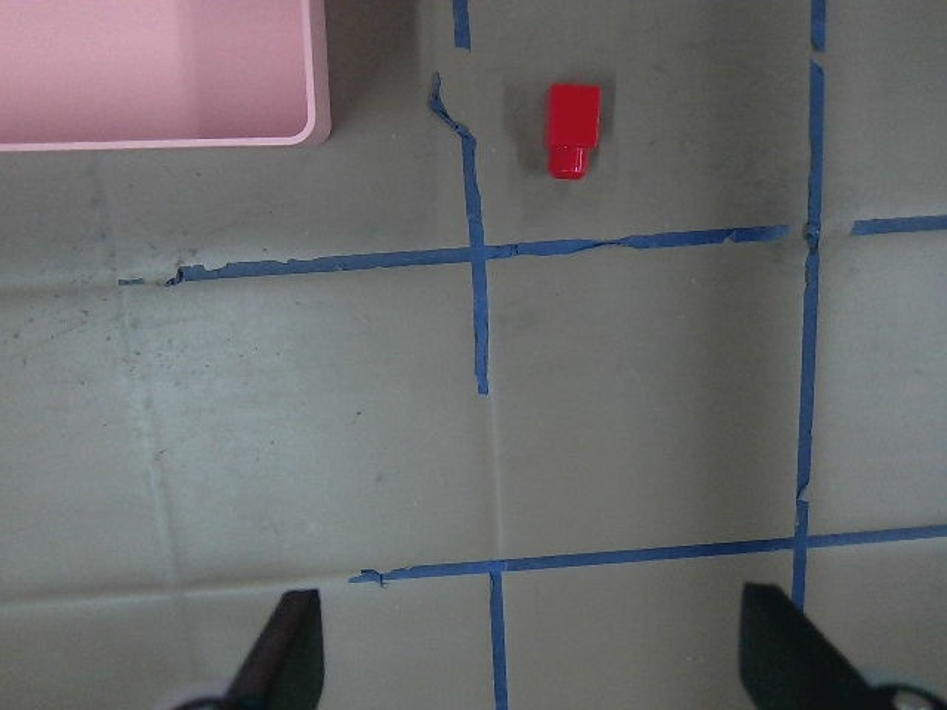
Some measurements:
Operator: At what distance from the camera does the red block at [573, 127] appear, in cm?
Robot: 43.6 cm or so.
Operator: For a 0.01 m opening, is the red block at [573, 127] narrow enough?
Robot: no
